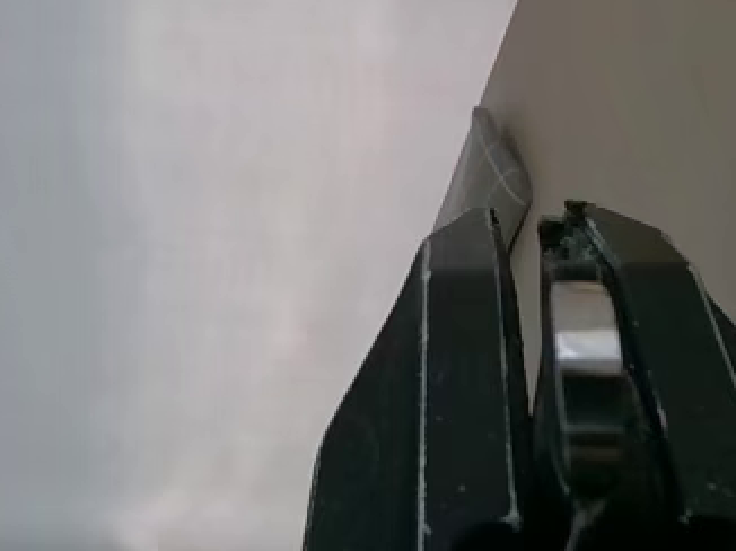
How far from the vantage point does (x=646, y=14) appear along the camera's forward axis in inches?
17.50

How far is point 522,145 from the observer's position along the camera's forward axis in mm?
624

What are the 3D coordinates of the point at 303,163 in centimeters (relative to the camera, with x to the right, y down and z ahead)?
(-7.6, -13.7, 107.7)

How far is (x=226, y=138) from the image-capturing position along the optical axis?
3.440 ft

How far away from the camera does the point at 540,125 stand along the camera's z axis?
59.5 centimetres

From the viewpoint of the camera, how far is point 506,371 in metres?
0.067

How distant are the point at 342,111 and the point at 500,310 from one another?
963 mm

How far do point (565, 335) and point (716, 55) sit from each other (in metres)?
0.355

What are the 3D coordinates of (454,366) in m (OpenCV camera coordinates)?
(0.007, 0.007, 0.068)

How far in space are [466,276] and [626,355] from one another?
15 millimetres

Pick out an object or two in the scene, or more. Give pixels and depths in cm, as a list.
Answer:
- spoon handle (579,353): 6.6 cm

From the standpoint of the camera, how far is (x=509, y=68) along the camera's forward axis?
2.208 feet

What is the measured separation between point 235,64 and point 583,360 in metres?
0.945

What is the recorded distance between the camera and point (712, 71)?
381 mm

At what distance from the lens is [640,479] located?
6.2 centimetres
